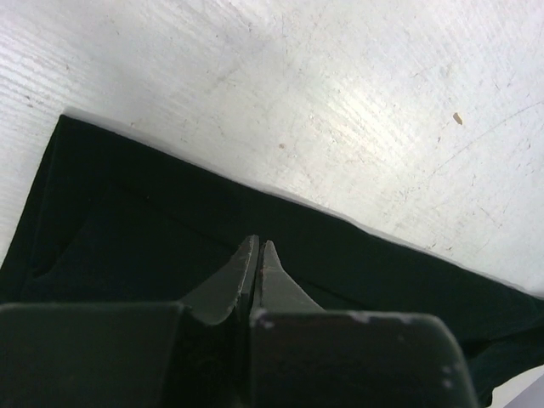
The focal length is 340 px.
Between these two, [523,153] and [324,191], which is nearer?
[324,191]

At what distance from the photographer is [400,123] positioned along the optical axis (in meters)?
0.201

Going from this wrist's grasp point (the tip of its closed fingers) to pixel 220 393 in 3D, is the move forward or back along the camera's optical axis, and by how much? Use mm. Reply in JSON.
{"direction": "back", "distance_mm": 87}

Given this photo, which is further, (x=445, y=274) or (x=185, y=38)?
(x=445, y=274)

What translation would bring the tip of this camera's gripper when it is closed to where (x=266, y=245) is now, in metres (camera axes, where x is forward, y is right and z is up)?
(-0.020, 0.004, 0.003)

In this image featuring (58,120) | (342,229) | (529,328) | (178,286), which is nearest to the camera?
(58,120)

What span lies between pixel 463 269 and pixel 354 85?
0.751ft

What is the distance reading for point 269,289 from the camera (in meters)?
0.087

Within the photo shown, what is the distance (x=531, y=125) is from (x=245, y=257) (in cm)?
25.3

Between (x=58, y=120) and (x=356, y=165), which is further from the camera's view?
(x=356, y=165)

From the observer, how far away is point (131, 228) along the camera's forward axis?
0.557 feet

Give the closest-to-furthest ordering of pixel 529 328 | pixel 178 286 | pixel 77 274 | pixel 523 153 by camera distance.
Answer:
pixel 77 274 < pixel 178 286 < pixel 523 153 < pixel 529 328

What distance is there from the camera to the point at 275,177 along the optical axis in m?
0.190

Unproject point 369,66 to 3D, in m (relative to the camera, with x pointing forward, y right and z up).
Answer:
(0.174, 0.052, 0.074)

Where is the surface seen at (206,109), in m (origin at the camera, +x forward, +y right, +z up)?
(0.156, -0.030, 0.046)

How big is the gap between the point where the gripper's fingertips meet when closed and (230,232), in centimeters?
4.9

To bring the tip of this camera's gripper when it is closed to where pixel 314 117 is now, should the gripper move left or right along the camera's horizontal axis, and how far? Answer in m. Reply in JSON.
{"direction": "right", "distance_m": 0.029}

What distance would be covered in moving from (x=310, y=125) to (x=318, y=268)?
105mm

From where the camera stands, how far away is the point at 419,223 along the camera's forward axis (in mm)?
259

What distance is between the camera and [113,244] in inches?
6.71

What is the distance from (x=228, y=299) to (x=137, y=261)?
0.387ft

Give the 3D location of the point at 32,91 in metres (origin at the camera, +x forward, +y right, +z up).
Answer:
(0.129, -0.092, 0.045)

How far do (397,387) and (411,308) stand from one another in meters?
0.316

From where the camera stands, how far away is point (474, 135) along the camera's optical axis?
0.230 meters

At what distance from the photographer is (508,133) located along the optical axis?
9.47 inches

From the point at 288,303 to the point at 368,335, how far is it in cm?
4.7

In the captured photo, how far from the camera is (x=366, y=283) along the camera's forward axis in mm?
267
